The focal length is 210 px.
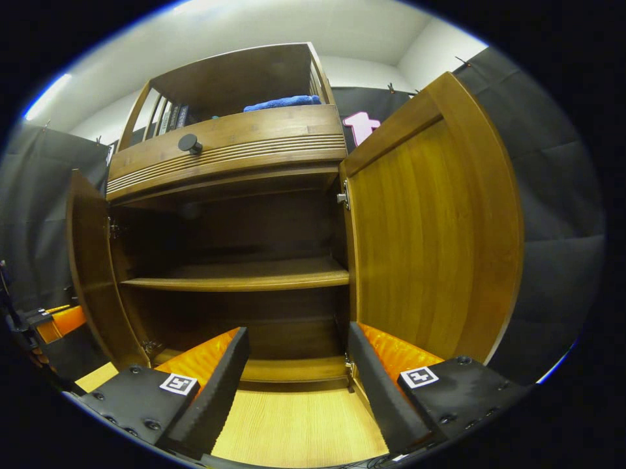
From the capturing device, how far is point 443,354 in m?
0.11

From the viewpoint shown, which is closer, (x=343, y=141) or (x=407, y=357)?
(x=407, y=357)

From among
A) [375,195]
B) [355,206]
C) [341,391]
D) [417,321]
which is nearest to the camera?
[417,321]

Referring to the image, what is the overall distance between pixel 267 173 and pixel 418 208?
0.23 meters

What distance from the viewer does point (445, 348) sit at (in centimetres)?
11.0

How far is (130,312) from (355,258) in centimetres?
49.7

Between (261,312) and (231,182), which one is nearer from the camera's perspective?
(231,182)

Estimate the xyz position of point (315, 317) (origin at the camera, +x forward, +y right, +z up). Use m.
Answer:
(0.704, 0.016, -0.341)

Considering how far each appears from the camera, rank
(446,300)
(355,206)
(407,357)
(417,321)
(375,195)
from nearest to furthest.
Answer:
(407,357) → (446,300) → (417,321) → (375,195) → (355,206)

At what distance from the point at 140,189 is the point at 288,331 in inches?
25.07

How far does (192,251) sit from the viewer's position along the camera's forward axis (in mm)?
644

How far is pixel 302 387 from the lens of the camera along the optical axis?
0.45 metres

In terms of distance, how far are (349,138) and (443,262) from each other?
0.83 m

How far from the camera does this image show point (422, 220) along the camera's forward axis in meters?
0.15

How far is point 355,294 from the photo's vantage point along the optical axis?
1.030 ft

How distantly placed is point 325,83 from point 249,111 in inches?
7.58

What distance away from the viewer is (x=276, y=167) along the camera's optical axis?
0.30m

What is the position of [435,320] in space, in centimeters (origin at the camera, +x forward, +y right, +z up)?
(13.0, 9.8, -7.4)

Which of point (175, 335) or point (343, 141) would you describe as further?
point (175, 335)

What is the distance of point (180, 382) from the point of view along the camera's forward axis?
0.175ft

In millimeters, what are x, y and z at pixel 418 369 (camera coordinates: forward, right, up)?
(67, 51, -69)

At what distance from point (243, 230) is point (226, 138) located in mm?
416

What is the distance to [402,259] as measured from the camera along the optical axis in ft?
0.61
